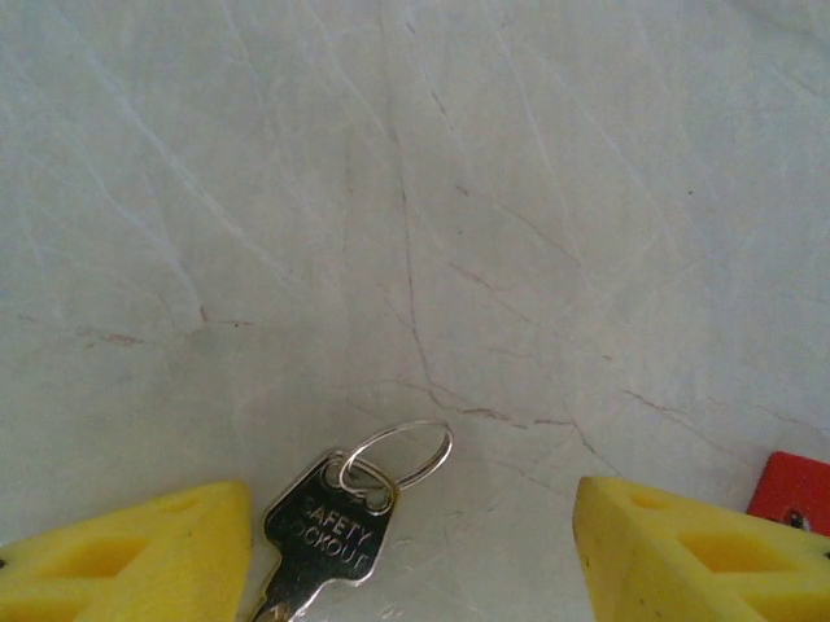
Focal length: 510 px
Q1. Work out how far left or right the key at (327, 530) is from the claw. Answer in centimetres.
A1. Left: 1.6 centimetres.

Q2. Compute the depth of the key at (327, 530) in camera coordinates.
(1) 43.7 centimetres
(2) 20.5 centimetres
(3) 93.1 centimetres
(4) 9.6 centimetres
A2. (4) 9.6 centimetres

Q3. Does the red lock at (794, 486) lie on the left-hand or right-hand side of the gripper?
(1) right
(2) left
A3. (1) right

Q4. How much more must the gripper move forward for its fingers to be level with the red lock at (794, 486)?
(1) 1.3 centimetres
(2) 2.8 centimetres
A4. (2) 2.8 centimetres

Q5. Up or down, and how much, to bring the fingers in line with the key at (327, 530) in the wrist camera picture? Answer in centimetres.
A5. Down: 0.7 centimetres.

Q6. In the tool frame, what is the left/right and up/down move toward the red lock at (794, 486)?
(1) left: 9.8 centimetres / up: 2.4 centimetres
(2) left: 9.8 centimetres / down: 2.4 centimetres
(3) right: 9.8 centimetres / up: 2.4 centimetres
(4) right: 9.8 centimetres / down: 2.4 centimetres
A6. (4) right: 9.8 centimetres / down: 2.4 centimetres

